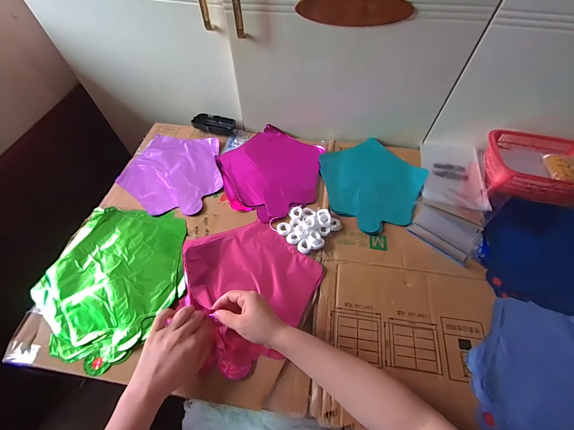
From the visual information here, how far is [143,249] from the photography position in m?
0.515

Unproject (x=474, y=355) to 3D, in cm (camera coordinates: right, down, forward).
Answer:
(30.3, 22.7, 43.0)

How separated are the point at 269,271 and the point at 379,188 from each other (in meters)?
0.304

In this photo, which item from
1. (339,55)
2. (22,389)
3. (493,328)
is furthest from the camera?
(22,389)

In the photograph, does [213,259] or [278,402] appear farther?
[213,259]

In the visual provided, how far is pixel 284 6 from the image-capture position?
0.471 m

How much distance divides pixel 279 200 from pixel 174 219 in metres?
0.223

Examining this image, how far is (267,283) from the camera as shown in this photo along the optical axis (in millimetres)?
479

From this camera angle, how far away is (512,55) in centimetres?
77.1

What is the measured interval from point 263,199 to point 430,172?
0.396 metres

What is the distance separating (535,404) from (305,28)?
2.527 feet

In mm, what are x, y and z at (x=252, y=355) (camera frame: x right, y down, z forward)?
(-54, 219, 414)

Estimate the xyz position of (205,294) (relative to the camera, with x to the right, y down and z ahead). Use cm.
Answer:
(-14.0, 13.6, 45.4)

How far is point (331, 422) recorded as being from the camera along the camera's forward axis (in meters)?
0.385

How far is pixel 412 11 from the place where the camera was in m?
0.448

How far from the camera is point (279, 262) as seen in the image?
19.78 inches

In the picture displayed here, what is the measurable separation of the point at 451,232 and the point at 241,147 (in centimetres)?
50.8

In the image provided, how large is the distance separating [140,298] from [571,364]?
2.371 feet

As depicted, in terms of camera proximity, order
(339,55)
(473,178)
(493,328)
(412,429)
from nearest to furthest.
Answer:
(412,429), (493,328), (339,55), (473,178)

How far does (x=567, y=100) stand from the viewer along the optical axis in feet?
2.346

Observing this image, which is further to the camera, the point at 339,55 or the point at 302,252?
the point at 339,55

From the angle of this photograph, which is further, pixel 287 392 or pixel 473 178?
pixel 473 178

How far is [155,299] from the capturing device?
0.461 metres
